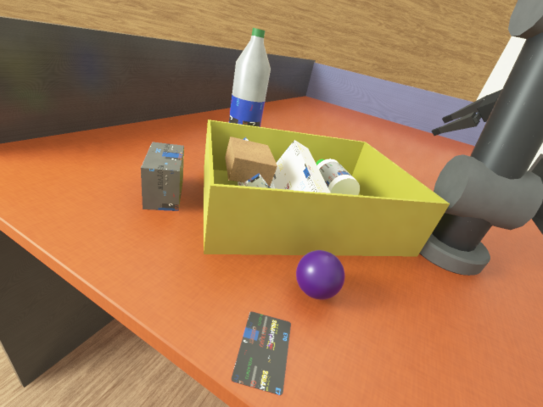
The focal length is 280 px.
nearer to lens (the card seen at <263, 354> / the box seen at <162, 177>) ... The card
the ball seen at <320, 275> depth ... 35.3 centimeters
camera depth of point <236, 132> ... 62.9 centimeters
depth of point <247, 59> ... 65.5 centimeters
